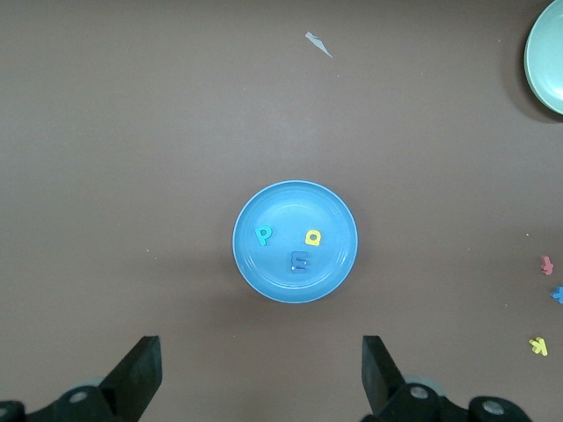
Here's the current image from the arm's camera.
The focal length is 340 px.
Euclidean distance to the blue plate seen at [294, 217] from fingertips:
39.4 centimetres
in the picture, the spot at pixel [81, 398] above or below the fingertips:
below
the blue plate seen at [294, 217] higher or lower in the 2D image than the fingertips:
higher
